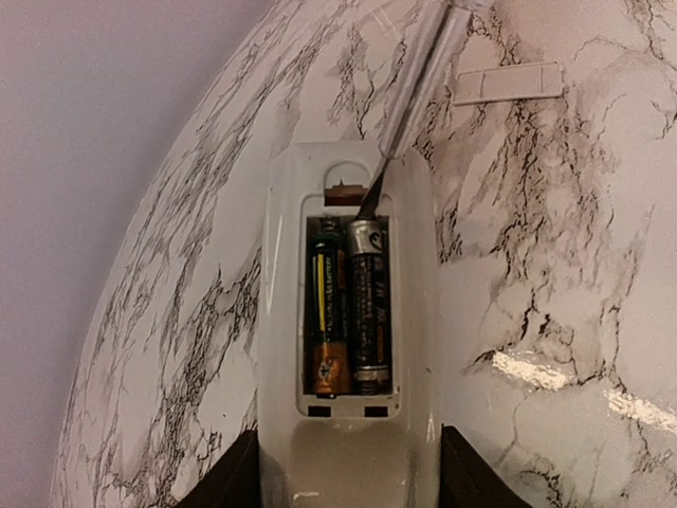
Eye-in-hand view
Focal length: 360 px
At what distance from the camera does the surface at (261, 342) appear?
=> 8.7 cm, roughly.
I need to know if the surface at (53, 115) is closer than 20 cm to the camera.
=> No.
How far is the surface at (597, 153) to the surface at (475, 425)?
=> About 10.8 cm.
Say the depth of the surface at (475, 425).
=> Depth: 10.2 cm.
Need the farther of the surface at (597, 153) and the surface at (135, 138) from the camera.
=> It would be the surface at (135, 138).
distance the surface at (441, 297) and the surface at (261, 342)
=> 7.0 cm or so.
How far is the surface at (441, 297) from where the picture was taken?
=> Around 12.8 cm.
